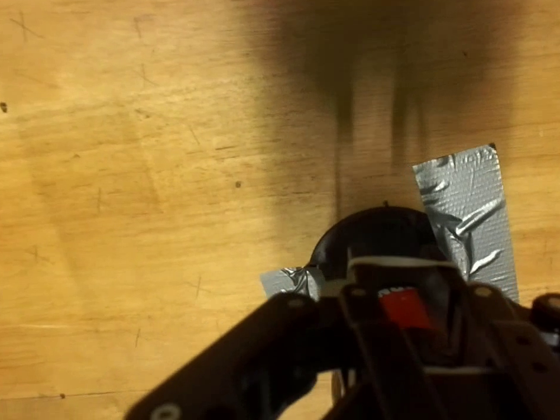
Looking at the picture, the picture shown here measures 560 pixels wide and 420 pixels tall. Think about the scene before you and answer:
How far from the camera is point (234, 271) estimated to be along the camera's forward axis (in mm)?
303

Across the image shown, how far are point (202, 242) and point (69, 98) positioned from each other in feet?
0.38

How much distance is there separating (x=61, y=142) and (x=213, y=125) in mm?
95

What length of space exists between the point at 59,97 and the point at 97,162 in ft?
0.14

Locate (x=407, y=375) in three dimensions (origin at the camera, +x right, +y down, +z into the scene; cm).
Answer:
(2.5, 3.2, 8.2)

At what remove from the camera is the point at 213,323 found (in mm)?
325

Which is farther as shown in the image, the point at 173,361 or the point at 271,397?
the point at 173,361

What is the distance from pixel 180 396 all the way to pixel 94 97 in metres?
0.22

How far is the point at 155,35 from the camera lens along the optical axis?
245 mm

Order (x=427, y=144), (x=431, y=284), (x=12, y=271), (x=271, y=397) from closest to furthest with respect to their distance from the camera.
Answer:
(x=271, y=397) < (x=431, y=284) < (x=427, y=144) < (x=12, y=271)

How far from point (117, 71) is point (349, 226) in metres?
0.16

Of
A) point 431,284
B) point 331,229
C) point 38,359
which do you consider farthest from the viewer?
point 38,359

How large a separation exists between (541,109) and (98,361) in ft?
1.18

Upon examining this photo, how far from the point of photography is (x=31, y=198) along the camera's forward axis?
0.30 m

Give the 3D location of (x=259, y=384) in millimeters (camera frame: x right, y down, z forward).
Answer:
(-5, 39, 99)

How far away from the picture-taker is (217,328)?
326mm

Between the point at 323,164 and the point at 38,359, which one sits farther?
the point at 38,359

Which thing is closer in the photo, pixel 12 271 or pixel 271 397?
pixel 271 397

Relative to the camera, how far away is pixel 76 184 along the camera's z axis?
0.947 ft

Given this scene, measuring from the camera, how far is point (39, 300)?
0.33 m

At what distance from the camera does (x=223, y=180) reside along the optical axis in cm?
27.5

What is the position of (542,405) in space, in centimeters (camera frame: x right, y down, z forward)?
(4.5, 3.3, 7.0)

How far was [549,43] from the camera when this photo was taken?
220mm
